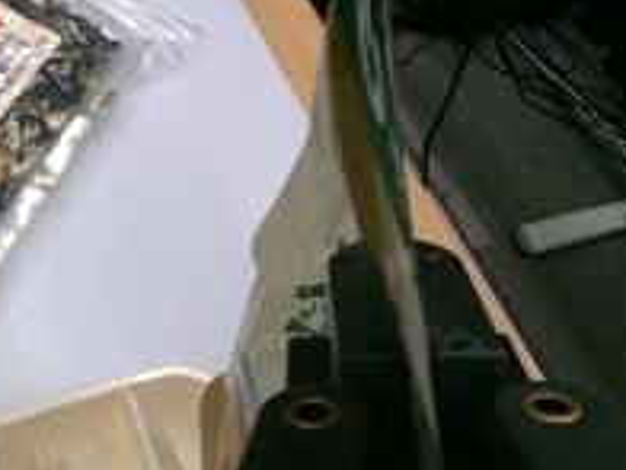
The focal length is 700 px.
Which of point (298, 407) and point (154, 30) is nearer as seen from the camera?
point (298, 407)

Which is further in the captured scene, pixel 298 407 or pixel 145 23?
pixel 145 23

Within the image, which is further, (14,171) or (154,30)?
(154,30)

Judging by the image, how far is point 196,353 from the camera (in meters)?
0.324

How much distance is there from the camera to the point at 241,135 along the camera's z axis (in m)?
0.405

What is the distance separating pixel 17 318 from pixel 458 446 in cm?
26.3

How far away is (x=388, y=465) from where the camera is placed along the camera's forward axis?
0.252 ft

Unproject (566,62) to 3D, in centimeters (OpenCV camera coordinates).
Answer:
(72.0, -48.8, 195.8)

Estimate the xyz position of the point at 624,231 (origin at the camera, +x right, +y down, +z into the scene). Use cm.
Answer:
(75.6, -0.7, 166.5)

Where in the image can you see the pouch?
[372, 135]

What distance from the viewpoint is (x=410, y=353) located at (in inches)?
3.08

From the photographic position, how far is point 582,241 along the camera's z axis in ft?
5.161

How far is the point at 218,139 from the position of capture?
397mm

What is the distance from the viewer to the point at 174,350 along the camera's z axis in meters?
0.320

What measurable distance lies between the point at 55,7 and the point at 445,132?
1293 millimetres

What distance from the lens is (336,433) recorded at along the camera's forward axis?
67mm

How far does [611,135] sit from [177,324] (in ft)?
5.794

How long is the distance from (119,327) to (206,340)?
4.0 centimetres
